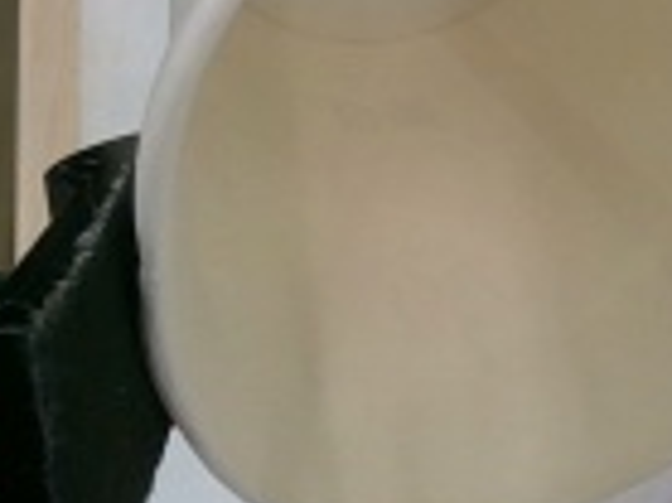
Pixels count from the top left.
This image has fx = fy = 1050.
Input: Distance of the spot at pixel (2, 157) from the lens? Measure in centimetres. Roughly is fine.
Output: 37 centimeters
Input: Which one is more in the foreground, the spot at pixel (12, 360) or the spot at pixel (452, 500)?
Output: the spot at pixel (12, 360)
Input: How far away does the spot at pixel (113, 316) sit from the point where this was shot? Measure in centimetres. Roughly is fine.
Output: 8 centimeters
